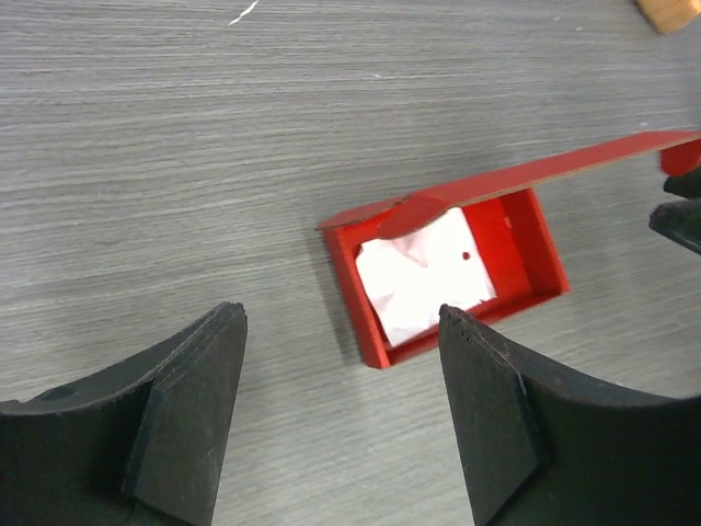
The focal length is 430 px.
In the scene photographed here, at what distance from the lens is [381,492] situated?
0.227 m

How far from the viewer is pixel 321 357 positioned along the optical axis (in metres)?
0.229

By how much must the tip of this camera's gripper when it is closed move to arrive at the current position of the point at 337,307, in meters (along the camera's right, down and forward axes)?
(-0.004, 0.005, 0.087)

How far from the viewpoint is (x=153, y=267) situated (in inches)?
8.26

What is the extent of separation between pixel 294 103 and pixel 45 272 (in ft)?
0.502

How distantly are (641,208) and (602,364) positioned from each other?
125 millimetres

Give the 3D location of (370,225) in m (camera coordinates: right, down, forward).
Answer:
(0.011, -0.023, 0.243)

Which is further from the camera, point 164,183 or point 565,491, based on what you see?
point 164,183

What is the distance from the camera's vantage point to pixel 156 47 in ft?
0.744

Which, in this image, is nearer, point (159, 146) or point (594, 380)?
point (594, 380)

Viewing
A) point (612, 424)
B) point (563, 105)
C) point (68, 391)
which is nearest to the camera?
point (612, 424)

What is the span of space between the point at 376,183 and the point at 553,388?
0.636ft

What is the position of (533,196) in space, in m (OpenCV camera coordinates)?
(0.110, -0.041, 0.259)

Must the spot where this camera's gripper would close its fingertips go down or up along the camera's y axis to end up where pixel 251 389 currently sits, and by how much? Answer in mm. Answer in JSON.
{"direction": "down", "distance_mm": 44}

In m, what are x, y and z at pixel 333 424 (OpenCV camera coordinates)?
(-0.009, 0.083, 0.225)

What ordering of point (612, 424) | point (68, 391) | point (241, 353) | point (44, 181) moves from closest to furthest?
point (612, 424) → point (68, 391) → point (241, 353) → point (44, 181)

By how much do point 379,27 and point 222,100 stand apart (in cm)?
11.4

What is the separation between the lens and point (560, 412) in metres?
0.066

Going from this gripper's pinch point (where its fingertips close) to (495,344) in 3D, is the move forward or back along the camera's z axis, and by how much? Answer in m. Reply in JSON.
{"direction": "back", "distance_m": 0.045}

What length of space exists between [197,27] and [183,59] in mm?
22

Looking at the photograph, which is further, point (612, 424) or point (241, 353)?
point (241, 353)

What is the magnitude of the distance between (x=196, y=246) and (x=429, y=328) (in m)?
0.133

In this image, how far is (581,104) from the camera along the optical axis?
1.044 ft

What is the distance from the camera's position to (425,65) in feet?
0.917

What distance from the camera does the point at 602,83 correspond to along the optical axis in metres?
0.329

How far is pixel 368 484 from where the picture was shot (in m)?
0.226

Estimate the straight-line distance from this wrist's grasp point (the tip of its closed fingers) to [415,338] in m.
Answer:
0.100
